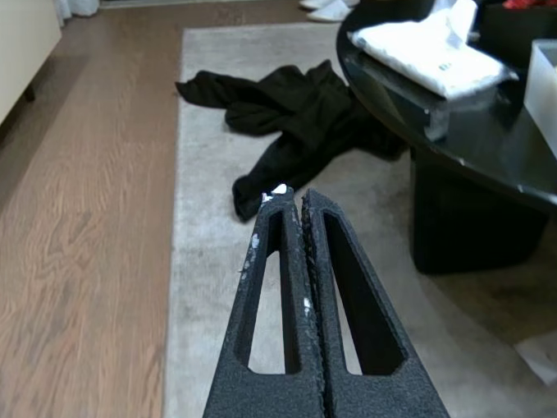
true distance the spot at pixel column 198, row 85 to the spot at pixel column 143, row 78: 23.4cm
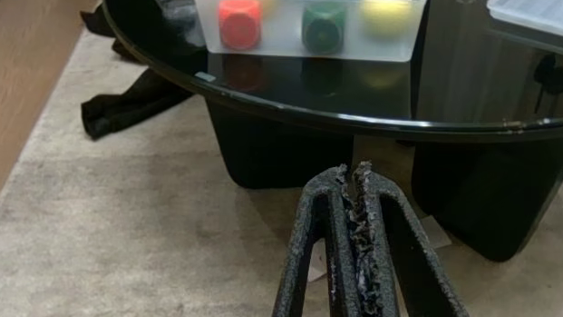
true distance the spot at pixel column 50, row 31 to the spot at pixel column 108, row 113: 60.5cm
